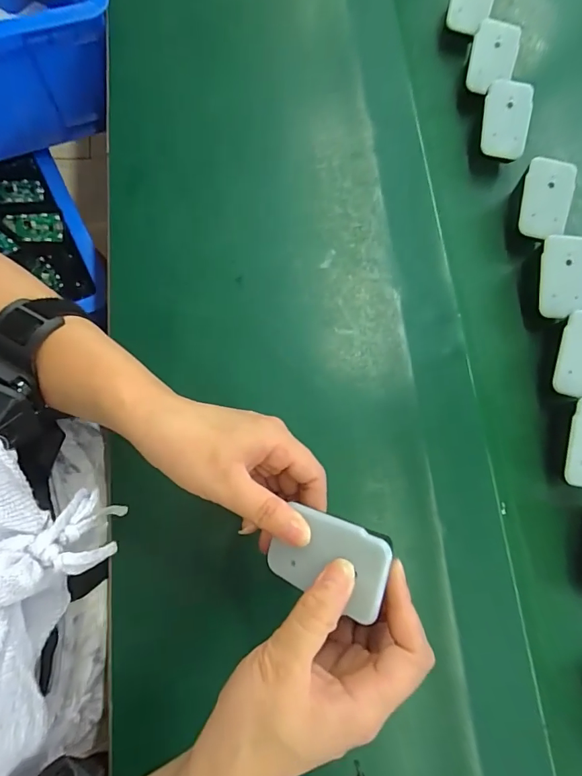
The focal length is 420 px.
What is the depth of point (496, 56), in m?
0.399
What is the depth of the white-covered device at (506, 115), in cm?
39.2
